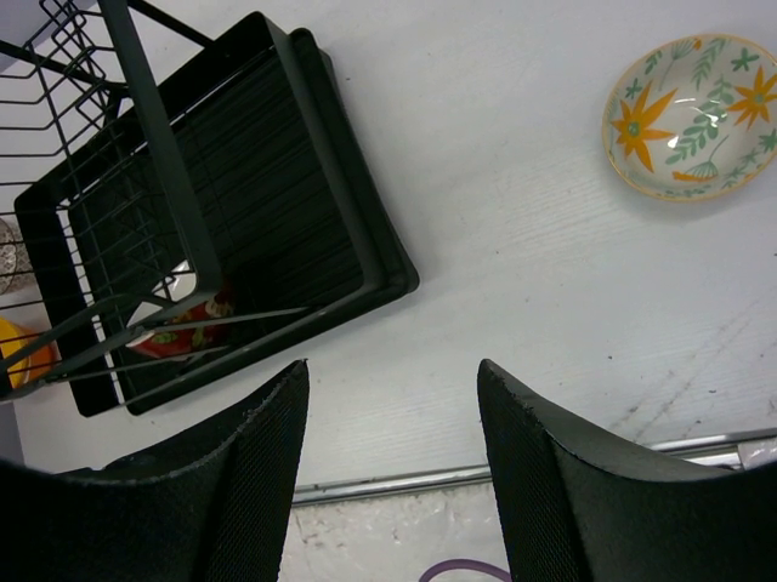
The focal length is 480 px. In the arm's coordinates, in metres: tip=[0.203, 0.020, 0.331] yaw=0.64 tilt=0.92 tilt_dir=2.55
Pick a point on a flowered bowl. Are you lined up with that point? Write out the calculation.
Flowered bowl: at (688, 127)
Going straight down, the gripper lands at: (537, 308)
Gap right in the picture ≈ 0.120 m
Gap up in the picture ≈ 0.150 m
Picture right, in the arm's axes = (cos(yaw), sin(yaw)) = (cos(0.64), sin(0.64)) = (0.802, 0.597)
Picture up, in the arm's axes = (-sin(yaw), cos(yaw)) = (-0.597, 0.802)
Move = gap right × picture right + gap up × picture up = 0.120 × (0.802, 0.597) + 0.150 × (-0.597, 0.802) = (0.007, 0.192) m
Target = tip + move = (0.203, 0.020) + (0.007, 0.192) = (0.210, 0.212) m
Distance to move = √(0.007² + 0.192²) = 0.192 m
Lined up (within 0.02 m)? 0.192 ≥ 0.02, so no
